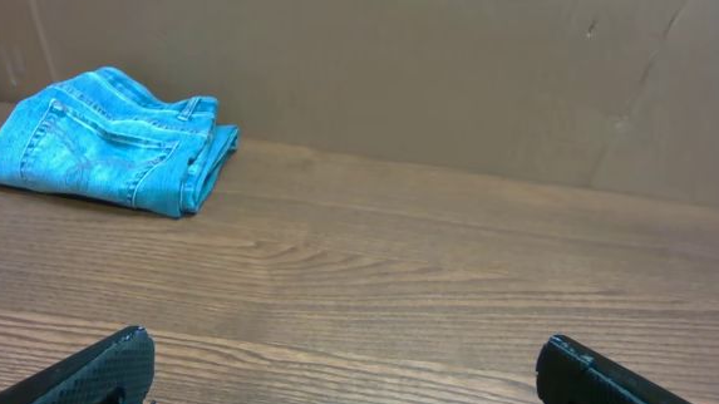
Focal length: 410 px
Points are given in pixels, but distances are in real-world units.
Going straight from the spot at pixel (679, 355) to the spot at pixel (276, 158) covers 485 millimetres.
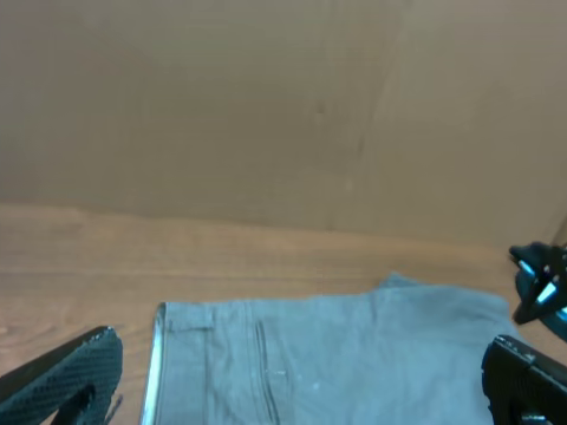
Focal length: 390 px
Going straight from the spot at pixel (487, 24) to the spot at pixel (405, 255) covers 433 millimetres.
